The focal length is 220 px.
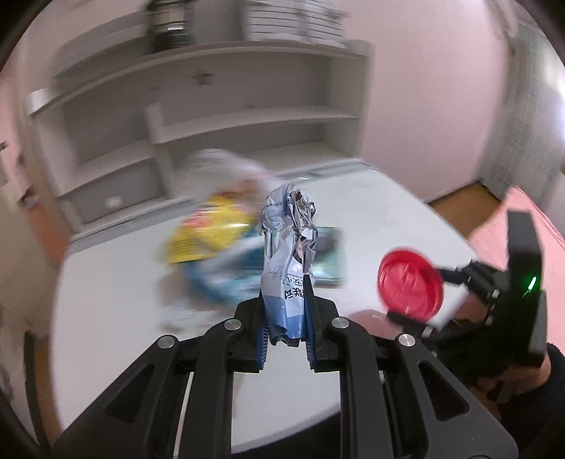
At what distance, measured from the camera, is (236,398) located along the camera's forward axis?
6.71 inches

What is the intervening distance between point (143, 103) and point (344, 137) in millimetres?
537

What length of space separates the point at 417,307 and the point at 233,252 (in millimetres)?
207

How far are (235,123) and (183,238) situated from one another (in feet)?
0.85

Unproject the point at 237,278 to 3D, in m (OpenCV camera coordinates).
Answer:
(-0.053, 0.056, 0.242)

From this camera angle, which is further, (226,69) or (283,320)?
(226,69)

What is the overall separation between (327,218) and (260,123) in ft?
0.73

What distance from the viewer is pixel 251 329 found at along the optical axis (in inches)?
3.22

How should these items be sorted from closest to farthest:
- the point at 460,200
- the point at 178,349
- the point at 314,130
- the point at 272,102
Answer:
the point at 178,349 < the point at 272,102 < the point at 314,130 < the point at 460,200

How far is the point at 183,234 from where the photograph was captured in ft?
0.74

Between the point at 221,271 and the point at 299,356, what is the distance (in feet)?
0.42

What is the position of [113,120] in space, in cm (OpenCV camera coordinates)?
(-39.5, -25.4, 33.8)

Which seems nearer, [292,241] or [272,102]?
[292,241]

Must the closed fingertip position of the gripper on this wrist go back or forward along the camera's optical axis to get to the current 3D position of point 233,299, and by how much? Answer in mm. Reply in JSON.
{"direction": "forward", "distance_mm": 96}

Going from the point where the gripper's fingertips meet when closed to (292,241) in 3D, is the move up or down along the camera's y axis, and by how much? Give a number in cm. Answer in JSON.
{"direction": "up", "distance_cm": 2.9}

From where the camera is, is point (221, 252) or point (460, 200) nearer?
point (221, 252)

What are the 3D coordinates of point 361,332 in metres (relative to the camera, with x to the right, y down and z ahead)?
(0.030, 0.040, 0.074)

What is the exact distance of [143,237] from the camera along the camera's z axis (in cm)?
32.3

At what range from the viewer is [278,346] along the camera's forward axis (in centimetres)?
21.5

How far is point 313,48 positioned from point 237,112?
0.758 feet

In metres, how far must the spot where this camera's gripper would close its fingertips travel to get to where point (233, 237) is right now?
0.13

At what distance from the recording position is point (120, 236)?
1.051 feet

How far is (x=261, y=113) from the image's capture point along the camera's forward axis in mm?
428

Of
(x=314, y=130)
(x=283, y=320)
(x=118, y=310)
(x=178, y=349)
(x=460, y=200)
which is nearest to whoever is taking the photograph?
(x=178, y=349)

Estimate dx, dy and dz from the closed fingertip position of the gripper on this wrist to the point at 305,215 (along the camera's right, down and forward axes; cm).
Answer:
(1.3, -4.3, -0.2)

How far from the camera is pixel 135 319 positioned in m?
0.22

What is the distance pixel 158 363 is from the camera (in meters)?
0.06
